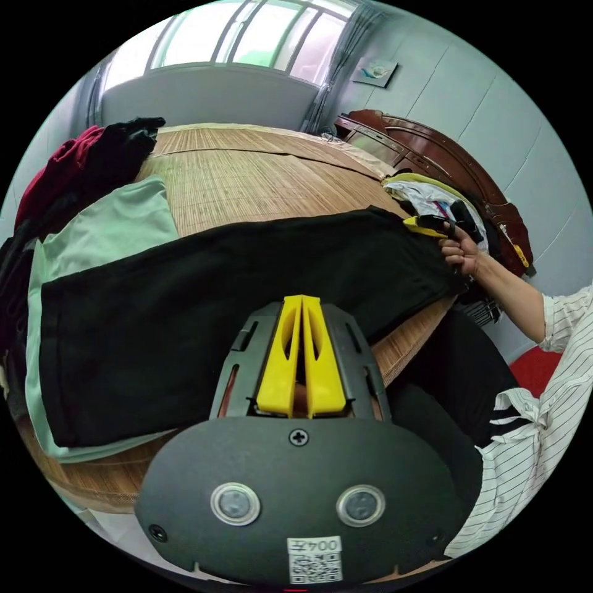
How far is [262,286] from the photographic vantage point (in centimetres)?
21.1

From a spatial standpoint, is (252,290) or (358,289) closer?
(252,290)

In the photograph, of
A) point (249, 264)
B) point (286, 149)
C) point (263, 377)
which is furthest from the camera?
point (286, 149)

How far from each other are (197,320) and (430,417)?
0.372m

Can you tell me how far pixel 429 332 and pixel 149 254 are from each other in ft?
1.611

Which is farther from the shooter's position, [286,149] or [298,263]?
[286,149]

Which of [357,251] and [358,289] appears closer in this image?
[358,289]

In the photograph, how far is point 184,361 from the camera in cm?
13.8

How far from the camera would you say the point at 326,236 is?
30.6 cm

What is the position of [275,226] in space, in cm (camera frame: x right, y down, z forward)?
(-3.6, -12.1, 26.3)

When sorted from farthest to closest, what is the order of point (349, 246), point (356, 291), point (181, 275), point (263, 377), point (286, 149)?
point (286, 149) → point (349, 246) → point (356, 291) → point (181, 275) → point (263, 377)

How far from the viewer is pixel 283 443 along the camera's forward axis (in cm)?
4.4

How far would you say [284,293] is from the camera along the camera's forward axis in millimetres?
216

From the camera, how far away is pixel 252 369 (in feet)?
0.239

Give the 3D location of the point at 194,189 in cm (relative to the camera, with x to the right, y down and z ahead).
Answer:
(-23.5, -25.6, 30.7)

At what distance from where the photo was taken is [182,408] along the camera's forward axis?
4.55 inches

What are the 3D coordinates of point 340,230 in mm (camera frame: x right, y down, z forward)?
(86, -147, 332)

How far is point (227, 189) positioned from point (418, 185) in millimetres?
986

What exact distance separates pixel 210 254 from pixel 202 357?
128mm

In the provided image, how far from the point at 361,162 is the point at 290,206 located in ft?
4.620

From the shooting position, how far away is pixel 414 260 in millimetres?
385

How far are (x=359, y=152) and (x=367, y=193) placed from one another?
1317 mm

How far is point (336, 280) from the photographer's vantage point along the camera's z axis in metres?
0.259
